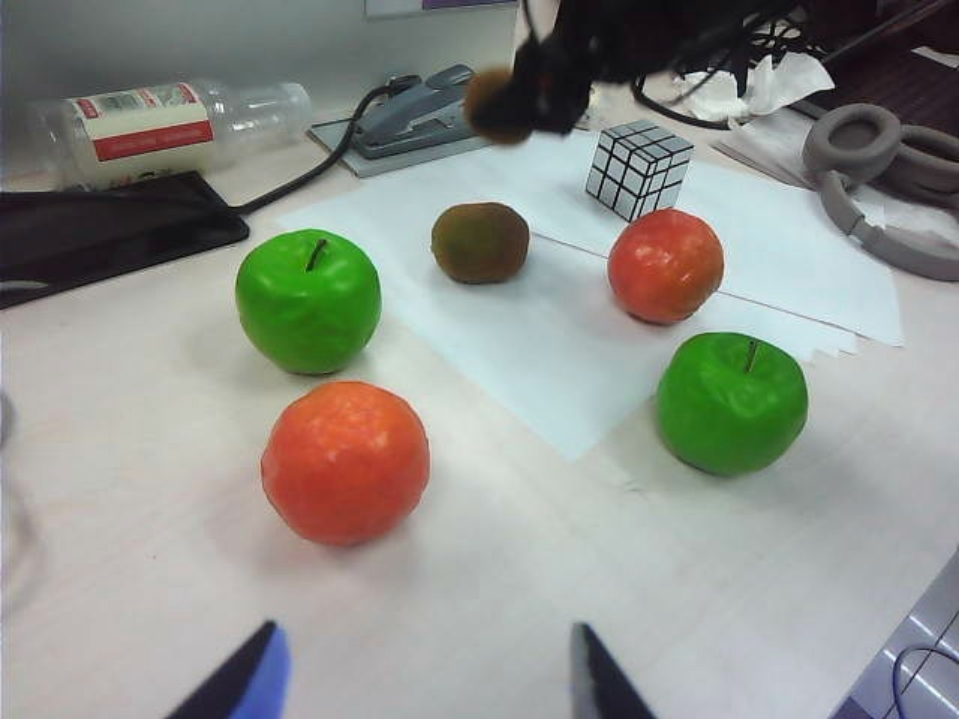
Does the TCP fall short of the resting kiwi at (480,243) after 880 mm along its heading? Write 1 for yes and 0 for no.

0

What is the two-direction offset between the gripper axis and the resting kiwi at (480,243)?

left: 3 mm, then down: 75 mm

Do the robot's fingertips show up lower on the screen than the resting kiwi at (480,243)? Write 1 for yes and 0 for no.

1

